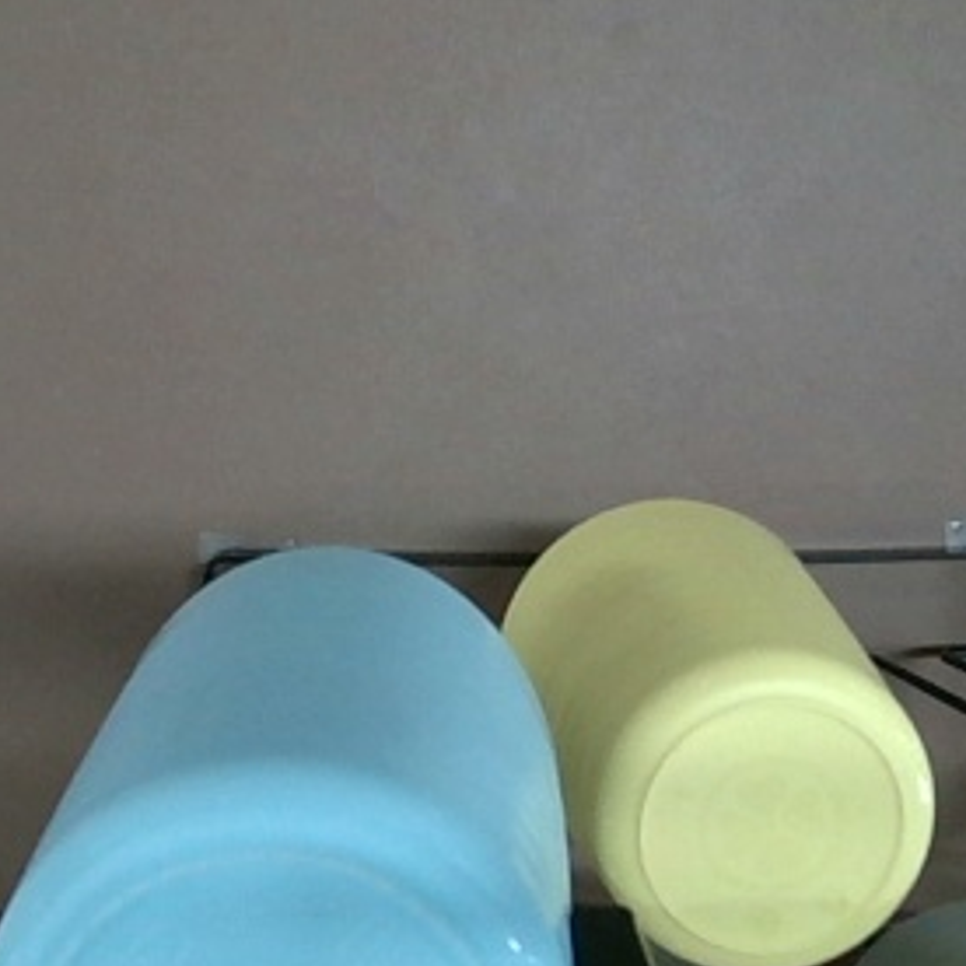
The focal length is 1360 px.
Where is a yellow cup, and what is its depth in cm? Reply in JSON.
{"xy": [743, 764], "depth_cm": 21.9}
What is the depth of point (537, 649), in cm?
26.6
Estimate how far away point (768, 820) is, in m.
0.220
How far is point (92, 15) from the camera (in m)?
0.369
